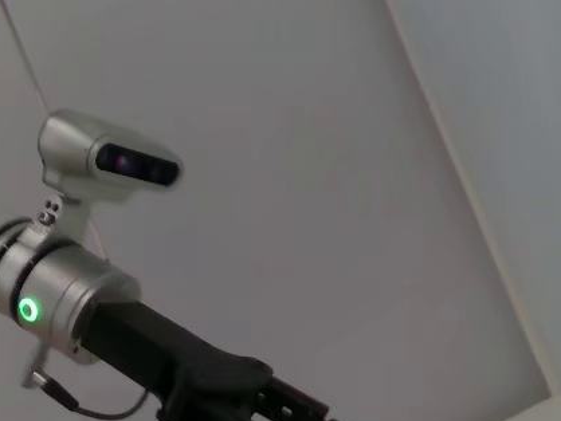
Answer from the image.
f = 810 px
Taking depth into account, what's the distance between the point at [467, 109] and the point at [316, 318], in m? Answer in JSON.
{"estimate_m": 0.277}
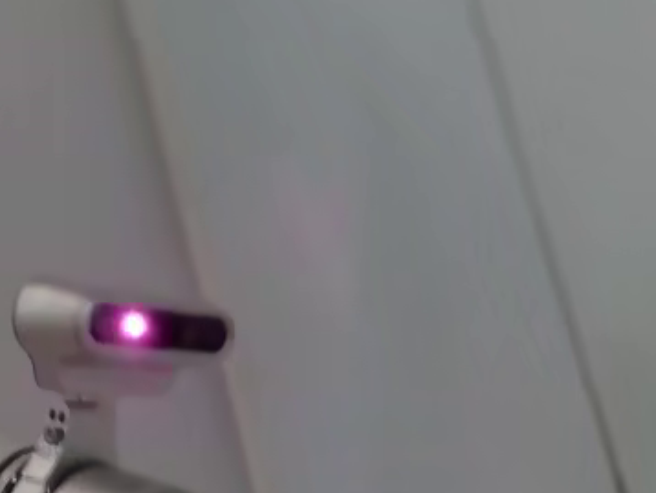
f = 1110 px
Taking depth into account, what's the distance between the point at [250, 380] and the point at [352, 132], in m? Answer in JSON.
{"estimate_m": 0.232}
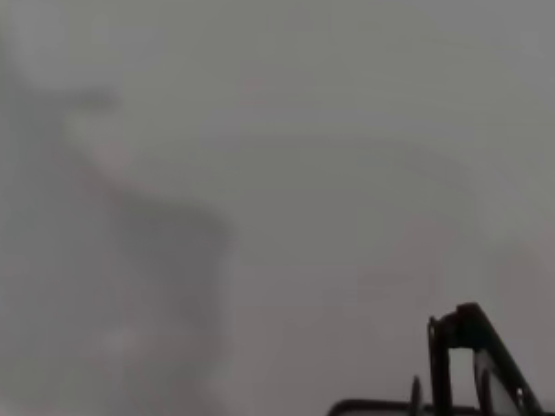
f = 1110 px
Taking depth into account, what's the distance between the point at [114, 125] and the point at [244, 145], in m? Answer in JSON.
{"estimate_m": 0.039}
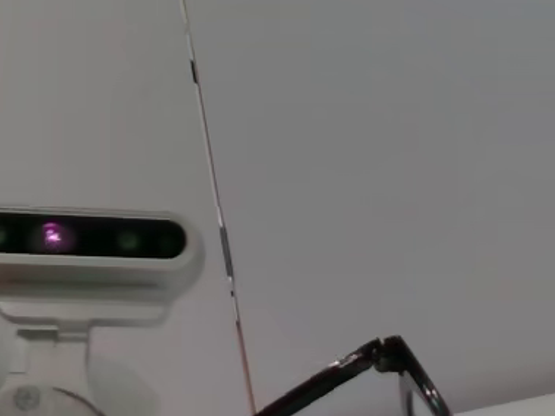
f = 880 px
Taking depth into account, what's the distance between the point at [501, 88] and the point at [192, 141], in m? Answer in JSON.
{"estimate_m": 0.281}
